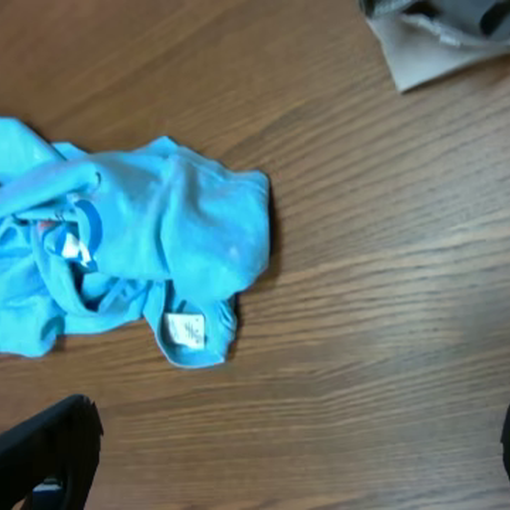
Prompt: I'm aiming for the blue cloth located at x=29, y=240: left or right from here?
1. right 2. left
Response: 2

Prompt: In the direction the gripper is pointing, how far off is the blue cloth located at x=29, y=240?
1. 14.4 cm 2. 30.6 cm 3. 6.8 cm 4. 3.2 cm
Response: 2

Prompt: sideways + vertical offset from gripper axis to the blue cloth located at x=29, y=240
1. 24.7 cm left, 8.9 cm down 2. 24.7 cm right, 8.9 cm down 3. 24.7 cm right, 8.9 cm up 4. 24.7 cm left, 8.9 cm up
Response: 1

